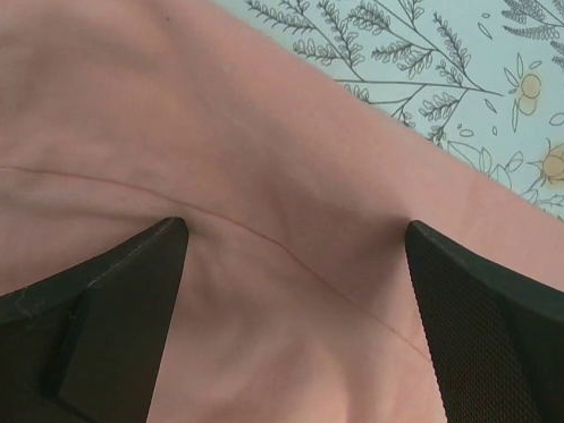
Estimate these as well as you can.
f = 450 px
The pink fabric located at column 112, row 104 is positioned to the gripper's left.
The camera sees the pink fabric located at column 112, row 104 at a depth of 14 centimeters.
